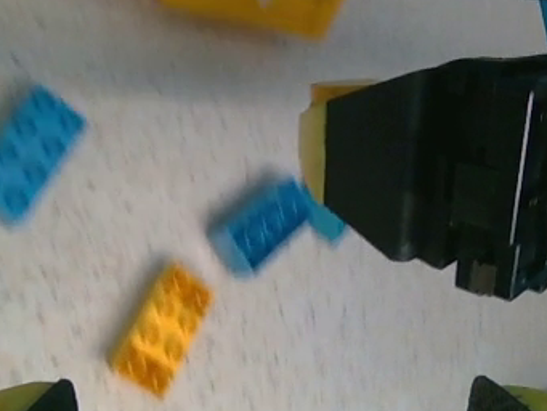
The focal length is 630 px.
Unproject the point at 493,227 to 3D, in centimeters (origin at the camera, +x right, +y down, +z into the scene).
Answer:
(5.7, 0.6, 16.3)

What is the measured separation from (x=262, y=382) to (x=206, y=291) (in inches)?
2.98

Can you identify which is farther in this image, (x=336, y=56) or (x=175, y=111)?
(x=336, y=56)

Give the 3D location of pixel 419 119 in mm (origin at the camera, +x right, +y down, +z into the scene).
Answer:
(42, -25, 181)

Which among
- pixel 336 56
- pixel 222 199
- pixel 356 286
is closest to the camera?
pixel 222 199

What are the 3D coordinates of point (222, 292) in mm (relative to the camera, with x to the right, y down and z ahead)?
(-30, 51, 367)

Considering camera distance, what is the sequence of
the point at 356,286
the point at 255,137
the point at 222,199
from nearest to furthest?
the point at 222,199, the point at 255,137, the point at 356,286

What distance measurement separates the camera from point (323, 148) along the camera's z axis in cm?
21.2

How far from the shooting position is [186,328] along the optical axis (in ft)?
1.06

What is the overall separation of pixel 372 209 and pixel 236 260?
16.9cm

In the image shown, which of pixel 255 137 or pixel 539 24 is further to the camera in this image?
pixel 539 24

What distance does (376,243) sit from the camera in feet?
0.66

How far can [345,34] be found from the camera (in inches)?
18.76

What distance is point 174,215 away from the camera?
1.169ft

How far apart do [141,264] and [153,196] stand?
3.9 cm

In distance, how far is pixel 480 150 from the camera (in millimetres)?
175

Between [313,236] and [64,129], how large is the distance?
183 millimetres

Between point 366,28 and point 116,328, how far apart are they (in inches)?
12.15

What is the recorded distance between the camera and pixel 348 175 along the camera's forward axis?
20.4cm

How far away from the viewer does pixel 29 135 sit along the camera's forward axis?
0.955 ft

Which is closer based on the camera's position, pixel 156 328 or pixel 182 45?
pixel 156 328

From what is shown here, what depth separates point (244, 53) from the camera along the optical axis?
410mm

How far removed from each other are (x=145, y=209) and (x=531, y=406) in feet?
0.94
